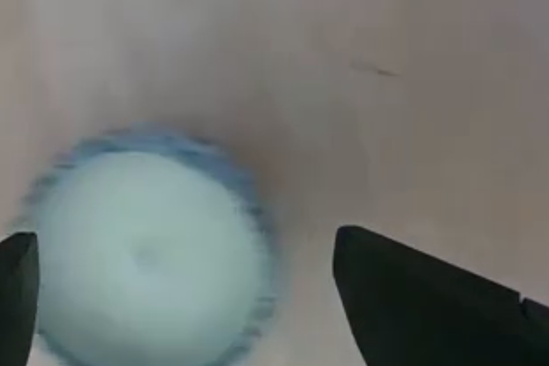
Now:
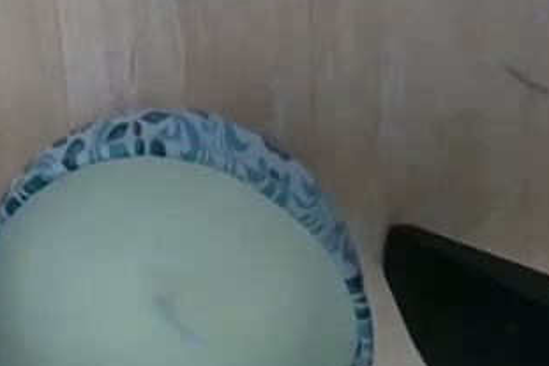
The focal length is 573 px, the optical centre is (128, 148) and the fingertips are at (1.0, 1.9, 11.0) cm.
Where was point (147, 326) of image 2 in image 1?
[125, 273]
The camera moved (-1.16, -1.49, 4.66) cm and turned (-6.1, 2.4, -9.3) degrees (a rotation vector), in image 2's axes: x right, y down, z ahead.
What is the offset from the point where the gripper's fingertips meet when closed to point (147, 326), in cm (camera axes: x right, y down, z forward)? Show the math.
Match in image 1: (125, 273)
Lens distortion: small
With the camera's turn undone = (125, 273) rotated by (6.1, -2.4, 9.3) degrees = (86, 207)
Shift in y = 207 - 326 = -119 px
Pixels from centre = 207 - 148 = 59 px
Depth = (focal length × move down - pixels from centre × move ahead) / shift = (573 × (-1.49) - 59 × 4.66) / (-119) = (-853.77 - 274.94) / (-119) = -1128.71 / (-119) = 9.5 cm
Right of the camera = (x - centre x) × depth / focal length = (147 - 128) × 9.5 / 573 = 0.3 cm
Down from the camera = (y - centre y) × depth / focal length = (326 - 148) × 9.5 / 573 = 3.0 cm
Offset = (right, down, depth) - fingertips = (0.3, 3.0, 9.5) - (1.0, 1.9, 11.0) = (-0.7, 1.1, -1.5) cm
Is that point where the fingertips would close? yes
